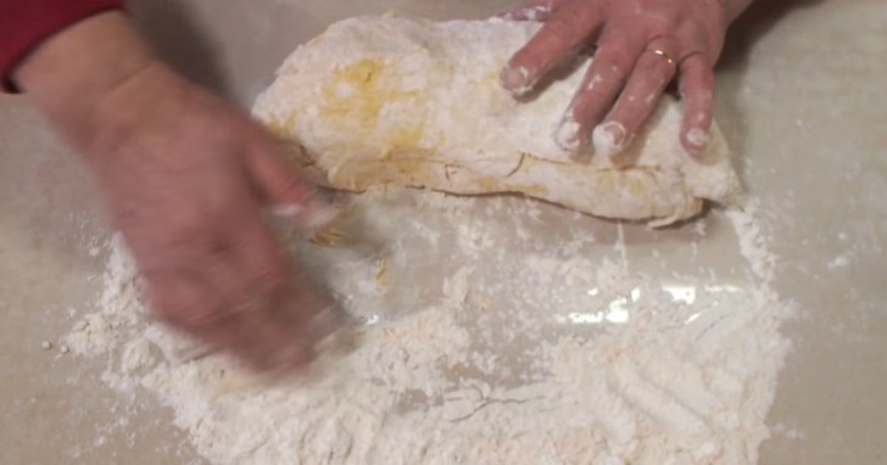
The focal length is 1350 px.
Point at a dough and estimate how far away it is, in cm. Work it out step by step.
Position in the image: (469, 122)
Endpoints: (279, 74), (736, 188)
Apparent span = sqrt((736 - 279)^2 + (188 - 74)^2) = 471 px
True span: about 27.0 cm
Depth = focal length * true span / apparent span = 1350 * 27.0 / 471 = 77.4 cm
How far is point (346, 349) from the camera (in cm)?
74.5
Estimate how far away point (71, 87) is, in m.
0.644
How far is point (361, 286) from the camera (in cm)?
77.7
